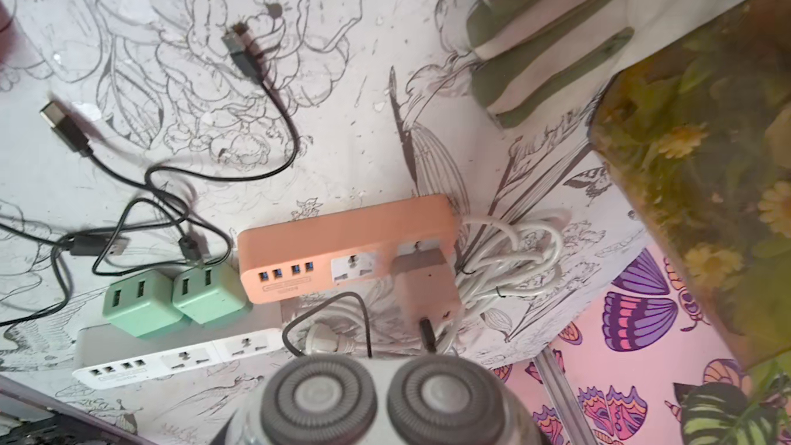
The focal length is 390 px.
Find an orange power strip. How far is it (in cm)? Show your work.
Pixel: (298, 258)
Opposite edges: (240, 269), (456, 227)
Apparent size = √((456 - 240)² + (269 - 227)²) = 220 px
Physical size ≈ 15.2 cm
Depth = focal length × physical size / apparent size = 390 × 15.2 / 220 = 26.9 cm
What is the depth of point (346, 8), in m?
0.178
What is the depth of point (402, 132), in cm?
24.4
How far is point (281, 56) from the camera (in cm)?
18.7
